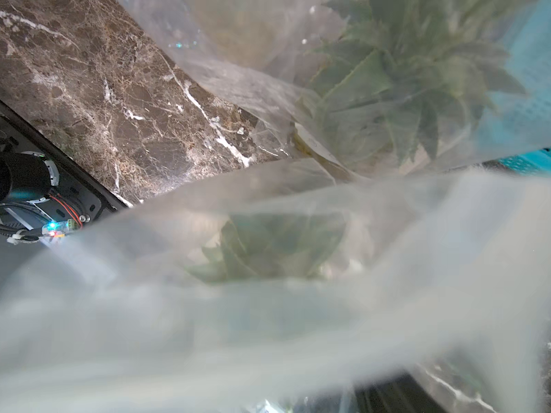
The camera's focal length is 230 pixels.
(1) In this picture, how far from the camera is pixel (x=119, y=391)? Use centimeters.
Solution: 10.9 cm
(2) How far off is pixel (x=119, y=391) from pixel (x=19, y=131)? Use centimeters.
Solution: 42.1 cm
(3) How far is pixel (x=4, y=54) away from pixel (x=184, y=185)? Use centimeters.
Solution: 31.9 cm
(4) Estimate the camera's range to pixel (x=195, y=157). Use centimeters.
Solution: 33.8 cm
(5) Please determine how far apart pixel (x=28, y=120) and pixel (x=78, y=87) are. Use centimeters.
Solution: 9.4 cm
